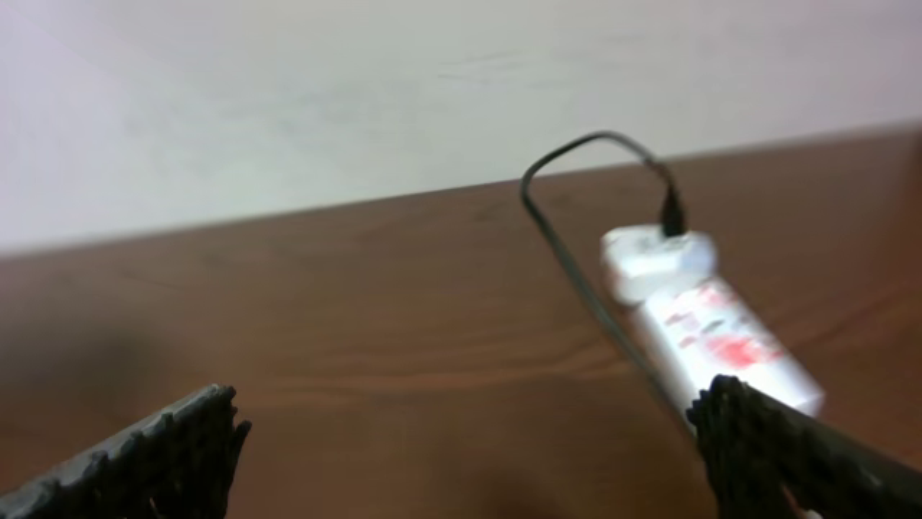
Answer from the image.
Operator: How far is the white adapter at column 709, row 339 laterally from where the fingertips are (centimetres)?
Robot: right by 16.0
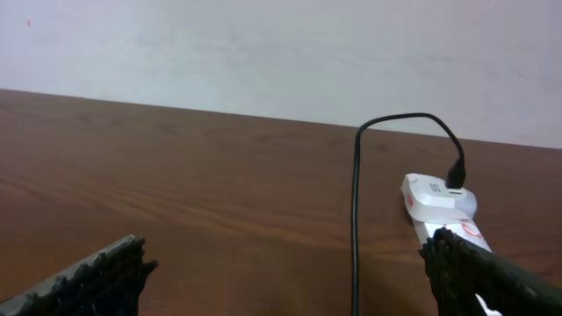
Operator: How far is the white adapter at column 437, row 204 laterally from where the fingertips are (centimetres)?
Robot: right by 17.5
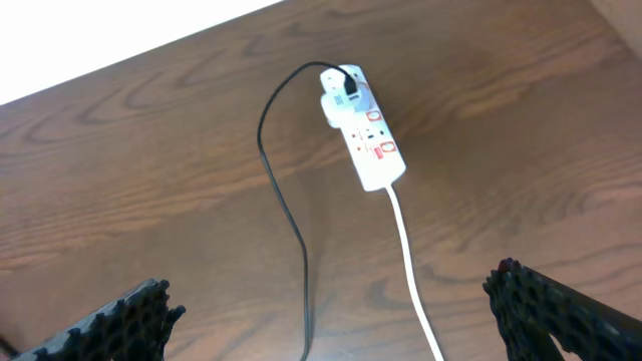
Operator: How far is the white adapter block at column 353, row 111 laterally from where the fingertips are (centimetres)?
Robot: right by 4.8
